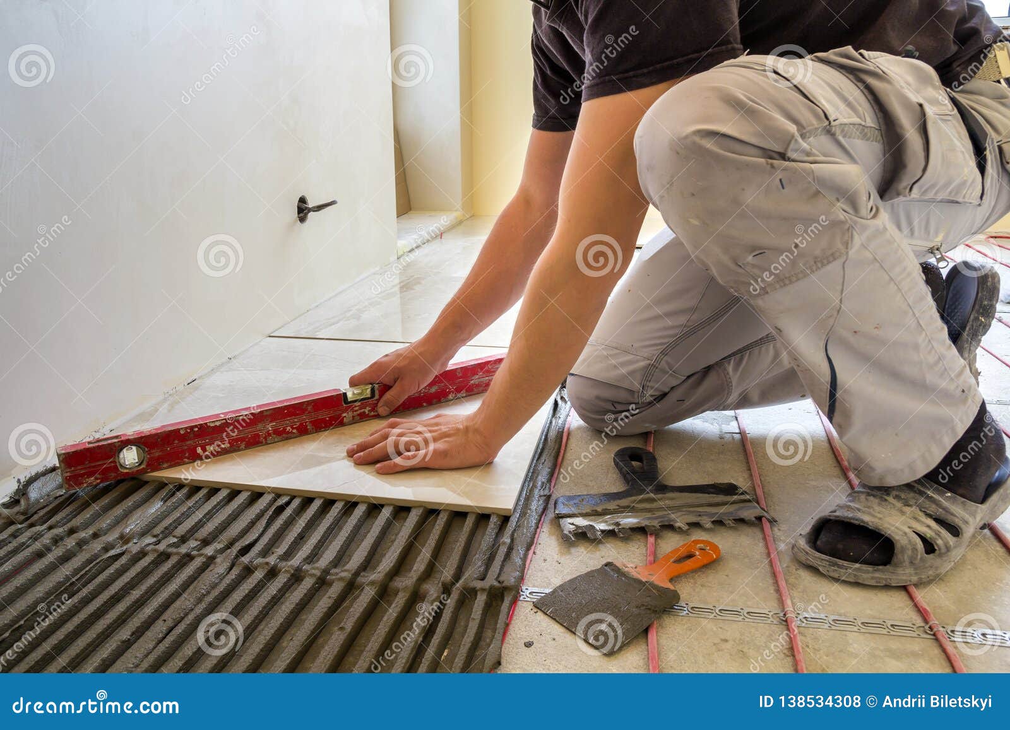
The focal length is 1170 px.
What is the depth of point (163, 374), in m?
1.947
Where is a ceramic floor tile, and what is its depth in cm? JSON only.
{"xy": [362, 481], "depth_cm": 160.7}
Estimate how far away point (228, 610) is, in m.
1.325
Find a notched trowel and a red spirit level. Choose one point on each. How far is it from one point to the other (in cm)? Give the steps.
Notched trowel: at (651, 503), depth ~ 154.0 cm
Red spirit level: at (254, 427), depth ~ 171.1 cm
Difference in the image plane ~ 57.0 cm
Depth difference = 171.1 - 154.0 = 17.1 cm
Distance = sqrt(difference in the image plane**2 + depth difference**2) = sqrt(57.0**2 + 17.1**2) = 59.5 cm
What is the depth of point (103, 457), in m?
1.577
